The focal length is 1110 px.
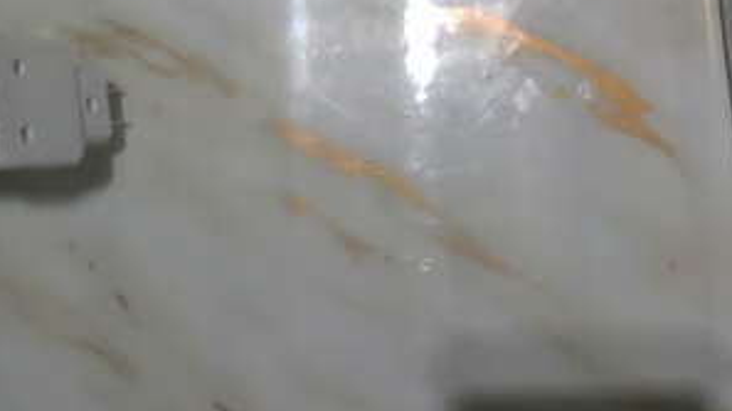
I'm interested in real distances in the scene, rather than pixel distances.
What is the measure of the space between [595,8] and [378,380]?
0.543 ft

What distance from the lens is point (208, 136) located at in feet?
1.421

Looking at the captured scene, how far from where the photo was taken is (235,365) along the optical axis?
1.423 feet

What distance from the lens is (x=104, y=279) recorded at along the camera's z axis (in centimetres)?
43.7

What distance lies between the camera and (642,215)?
0.422 metres

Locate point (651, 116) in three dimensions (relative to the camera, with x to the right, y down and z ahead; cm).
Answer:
(10.9, -3.4, 42.1)

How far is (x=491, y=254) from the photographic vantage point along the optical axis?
42.6 cm

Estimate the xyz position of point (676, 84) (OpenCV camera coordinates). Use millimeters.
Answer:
(119, -46, 420)

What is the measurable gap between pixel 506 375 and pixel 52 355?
0.175 metres

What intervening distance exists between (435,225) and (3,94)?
0.528 feet

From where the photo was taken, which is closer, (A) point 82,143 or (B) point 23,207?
(A) point 82,143

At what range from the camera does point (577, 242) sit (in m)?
0.424

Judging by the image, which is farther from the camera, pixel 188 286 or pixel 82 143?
pixel 188 286

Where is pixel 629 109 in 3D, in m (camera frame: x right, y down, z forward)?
(0.101, -0.037, 0.421)

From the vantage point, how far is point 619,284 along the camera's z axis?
0.423 meters

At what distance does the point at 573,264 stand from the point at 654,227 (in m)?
0.034

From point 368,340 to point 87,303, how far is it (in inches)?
4.29

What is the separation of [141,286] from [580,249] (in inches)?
6.68

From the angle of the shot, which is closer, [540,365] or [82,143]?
[82,143]

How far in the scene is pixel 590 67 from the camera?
42.2 cm

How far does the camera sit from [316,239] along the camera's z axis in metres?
0.431
